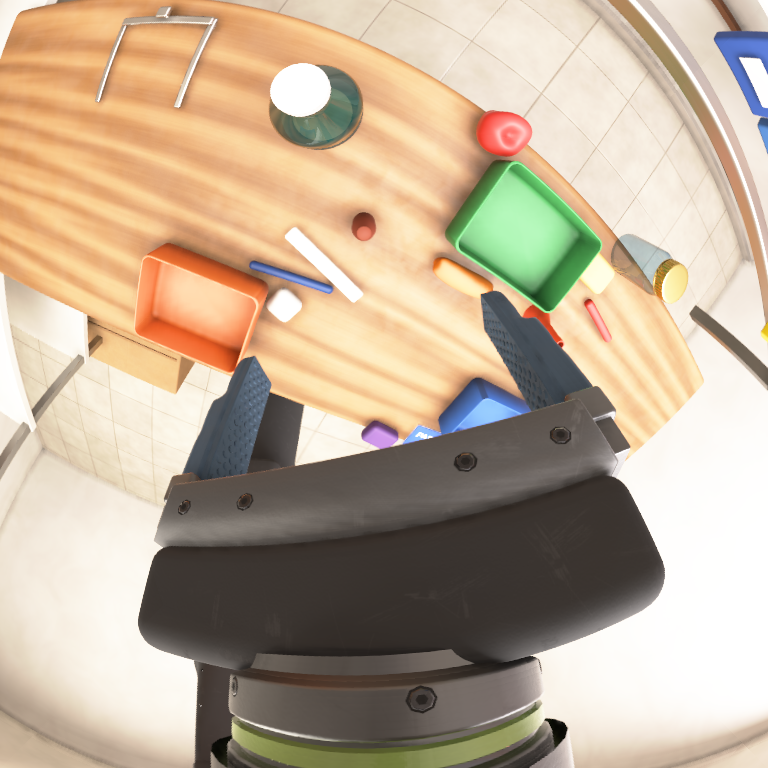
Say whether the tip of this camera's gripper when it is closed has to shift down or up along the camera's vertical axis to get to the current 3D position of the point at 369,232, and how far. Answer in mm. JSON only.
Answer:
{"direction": "up", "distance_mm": 128}

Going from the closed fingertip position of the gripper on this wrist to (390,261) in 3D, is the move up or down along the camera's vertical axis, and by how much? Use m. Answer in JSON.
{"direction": "up", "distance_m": 0.126}

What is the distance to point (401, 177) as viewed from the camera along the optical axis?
31.0 centimetres

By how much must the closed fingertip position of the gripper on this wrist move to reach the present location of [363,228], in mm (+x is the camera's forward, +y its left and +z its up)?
(142, 12, 131)

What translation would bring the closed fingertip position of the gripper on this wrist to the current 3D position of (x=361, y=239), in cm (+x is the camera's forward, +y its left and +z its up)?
(15.0, 1.5, 12.3)

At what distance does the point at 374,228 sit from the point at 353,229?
0.021m

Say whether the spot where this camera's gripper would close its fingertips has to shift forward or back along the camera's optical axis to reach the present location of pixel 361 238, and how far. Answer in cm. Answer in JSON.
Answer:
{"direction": "forward", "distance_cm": 14.8}

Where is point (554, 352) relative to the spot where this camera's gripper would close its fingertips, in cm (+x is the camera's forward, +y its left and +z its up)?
(-5.6, -6.4, -1.0)

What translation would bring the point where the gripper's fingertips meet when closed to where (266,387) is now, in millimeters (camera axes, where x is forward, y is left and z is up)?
(5, 52, -22)

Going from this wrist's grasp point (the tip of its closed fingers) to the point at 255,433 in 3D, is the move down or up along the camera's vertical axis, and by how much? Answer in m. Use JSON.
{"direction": "down", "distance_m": 0.043}

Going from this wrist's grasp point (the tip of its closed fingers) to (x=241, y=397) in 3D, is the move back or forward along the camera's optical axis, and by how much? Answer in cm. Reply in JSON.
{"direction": "back", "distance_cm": 2.2}

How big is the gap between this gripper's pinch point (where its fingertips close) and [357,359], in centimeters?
31.0

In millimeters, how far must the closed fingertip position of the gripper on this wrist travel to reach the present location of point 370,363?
315

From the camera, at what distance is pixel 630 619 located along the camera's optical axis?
3.590 feet

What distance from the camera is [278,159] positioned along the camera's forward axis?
11.24 inches

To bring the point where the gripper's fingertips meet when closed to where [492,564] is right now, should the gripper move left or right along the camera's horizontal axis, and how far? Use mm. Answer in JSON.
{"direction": "right", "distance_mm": 25}

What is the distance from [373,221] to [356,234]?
0.029m

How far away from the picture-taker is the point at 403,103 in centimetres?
25.5

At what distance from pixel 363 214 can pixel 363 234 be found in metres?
0.045

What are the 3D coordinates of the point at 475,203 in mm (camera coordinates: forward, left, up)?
(296, -95, 188)
